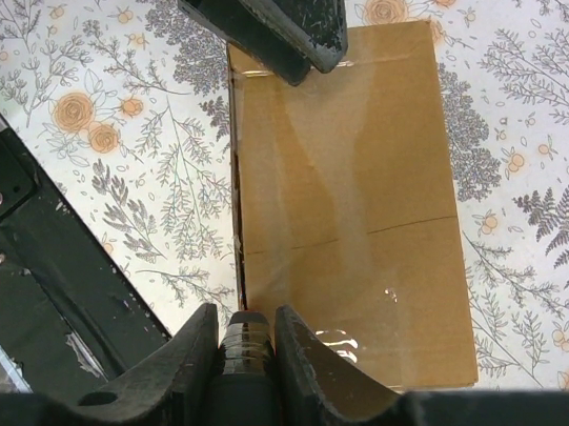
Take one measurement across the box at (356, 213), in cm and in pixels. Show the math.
Real size ≈ 11.3 cm
Endpoints: (239, 229), (455, 201)
Apparent size = √((455 - 239)² + (229 - 201)²) = 218 px
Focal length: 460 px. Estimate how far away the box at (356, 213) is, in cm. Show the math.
Distance from the camera = focal length · real size / apparent size = 460 · 11.3 / 218 = 23.8 cm
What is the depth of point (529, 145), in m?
0.39
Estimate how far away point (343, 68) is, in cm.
24.5
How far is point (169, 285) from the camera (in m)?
0.40
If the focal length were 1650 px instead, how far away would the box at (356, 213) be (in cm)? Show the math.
Distance from the camera = focal length · real size / apparent size = 1650 · 11.3 / 218 = 85.5 cm
